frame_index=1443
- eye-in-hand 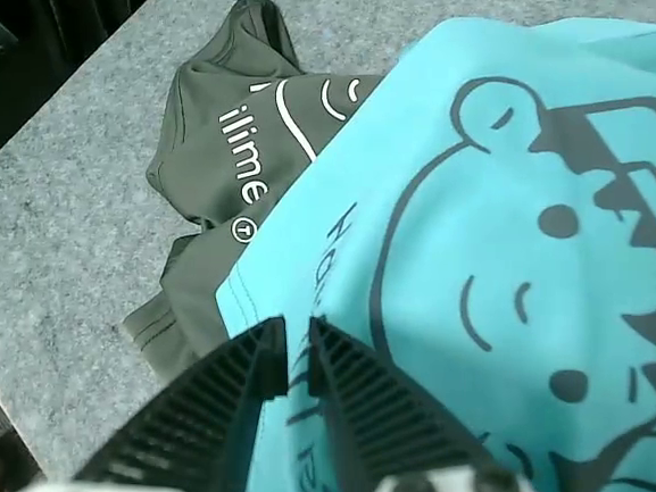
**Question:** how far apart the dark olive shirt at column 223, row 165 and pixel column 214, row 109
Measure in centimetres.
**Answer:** 4.5 cm

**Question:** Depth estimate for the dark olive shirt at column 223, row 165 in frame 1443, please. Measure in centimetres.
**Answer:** 26.3 cm

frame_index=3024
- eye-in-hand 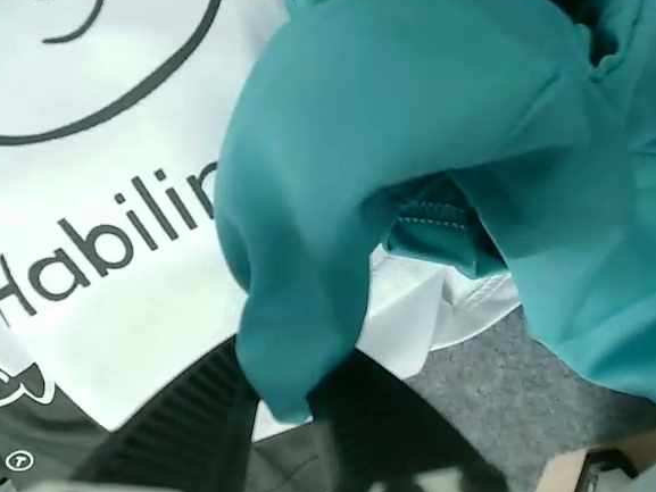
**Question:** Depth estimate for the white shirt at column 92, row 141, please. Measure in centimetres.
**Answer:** 12.8 cm

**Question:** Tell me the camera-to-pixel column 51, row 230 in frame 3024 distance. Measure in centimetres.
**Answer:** 13.2 cm

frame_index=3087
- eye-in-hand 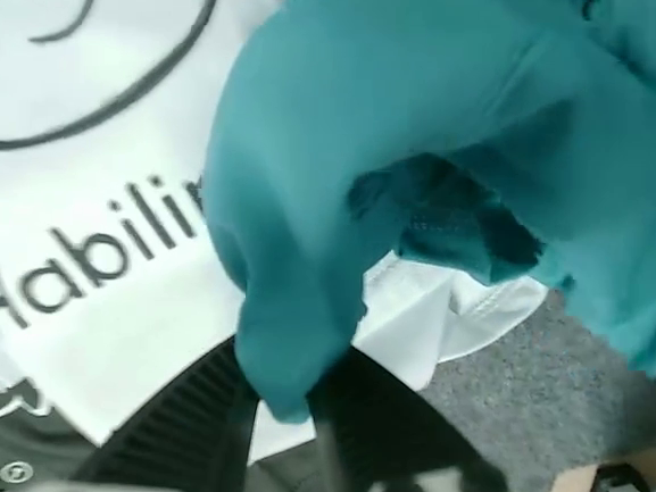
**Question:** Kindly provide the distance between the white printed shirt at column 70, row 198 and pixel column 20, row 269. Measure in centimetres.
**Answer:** 2.4 cm

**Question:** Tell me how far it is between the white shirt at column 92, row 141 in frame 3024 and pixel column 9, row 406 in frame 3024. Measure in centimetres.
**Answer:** 15.1 cm

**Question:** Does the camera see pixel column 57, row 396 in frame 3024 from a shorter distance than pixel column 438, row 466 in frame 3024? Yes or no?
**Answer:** no

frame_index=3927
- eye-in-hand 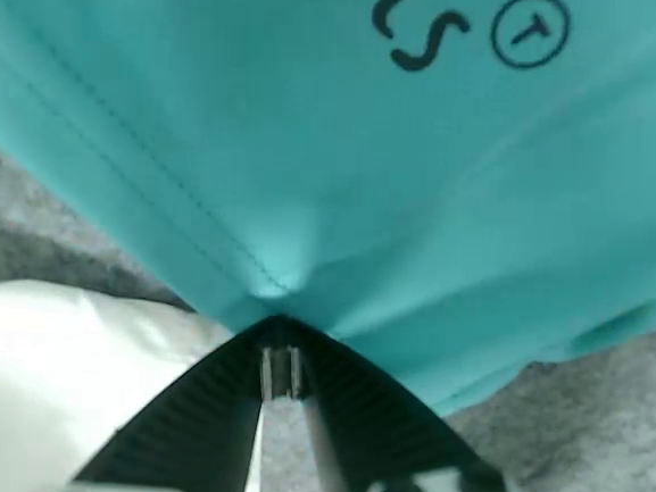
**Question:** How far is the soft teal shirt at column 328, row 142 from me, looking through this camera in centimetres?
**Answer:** 9.7 cm

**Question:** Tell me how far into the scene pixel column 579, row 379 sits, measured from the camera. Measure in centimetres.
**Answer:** 15.4 cm

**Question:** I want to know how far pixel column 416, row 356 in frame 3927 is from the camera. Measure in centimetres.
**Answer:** 12.9 cm

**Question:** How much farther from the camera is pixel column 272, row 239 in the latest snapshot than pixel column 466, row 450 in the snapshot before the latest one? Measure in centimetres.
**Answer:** 2.4 cm

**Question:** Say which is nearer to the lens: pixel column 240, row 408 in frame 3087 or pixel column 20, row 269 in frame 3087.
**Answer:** pixel column 240, row 408 in frame 3087

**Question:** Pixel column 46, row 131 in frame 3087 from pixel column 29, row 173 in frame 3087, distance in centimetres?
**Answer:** 1.1 cm

